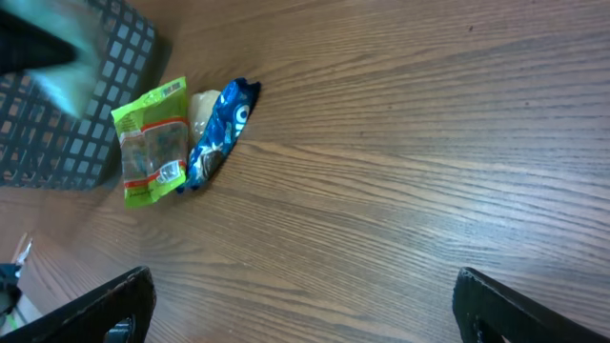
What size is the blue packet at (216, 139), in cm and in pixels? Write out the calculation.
True size ≈ 17.7 cm
Opposite edges: (192, 189), (246, 81)
Size in pixels = √((246 - 192)² + (189 - 81)²) = 121 px
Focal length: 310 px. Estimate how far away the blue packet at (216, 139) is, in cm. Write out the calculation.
Depth = focal length × true size / size in pixels = 310 × 17.7 / 121 = 45.3 cm
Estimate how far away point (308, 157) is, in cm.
38.3
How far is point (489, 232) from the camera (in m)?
0.262
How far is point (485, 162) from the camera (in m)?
0.276
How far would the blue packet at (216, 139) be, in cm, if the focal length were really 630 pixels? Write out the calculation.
Depth = focal length × true size / size in pixels = 630 × 17.7 / 121 = 92.2 cm
